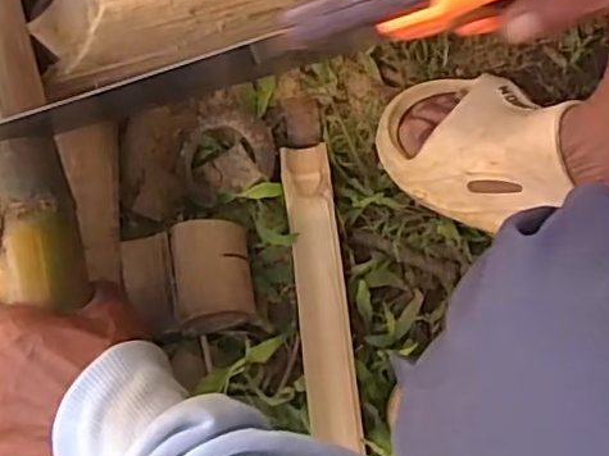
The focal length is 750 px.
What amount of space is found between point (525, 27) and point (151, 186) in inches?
13.87

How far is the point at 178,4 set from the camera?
44.5 cm

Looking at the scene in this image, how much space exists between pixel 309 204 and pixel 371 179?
0.185 feet

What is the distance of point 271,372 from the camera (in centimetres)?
56.2

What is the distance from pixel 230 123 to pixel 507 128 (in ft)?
0.675

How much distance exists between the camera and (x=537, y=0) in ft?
0.980

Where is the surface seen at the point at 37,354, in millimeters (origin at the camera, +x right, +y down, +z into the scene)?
(-136, 64, 389)

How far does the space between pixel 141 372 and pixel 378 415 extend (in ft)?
0.713

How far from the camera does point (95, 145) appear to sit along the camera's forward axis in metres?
0.518

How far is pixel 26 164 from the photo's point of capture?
1.368 ft

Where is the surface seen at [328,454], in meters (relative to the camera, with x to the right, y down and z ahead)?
(0.011, 0.103, 0.354)

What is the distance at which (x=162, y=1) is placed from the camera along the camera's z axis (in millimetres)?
442

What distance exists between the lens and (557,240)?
0.618ft

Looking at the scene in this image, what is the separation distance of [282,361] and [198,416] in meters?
0.220

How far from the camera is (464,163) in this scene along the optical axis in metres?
0.516

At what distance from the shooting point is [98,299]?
43.9cm

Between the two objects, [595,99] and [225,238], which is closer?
[595,99]

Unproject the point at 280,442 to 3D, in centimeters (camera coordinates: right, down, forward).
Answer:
(-1.1, 9.7, 35.0)

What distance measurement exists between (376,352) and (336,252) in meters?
0.078
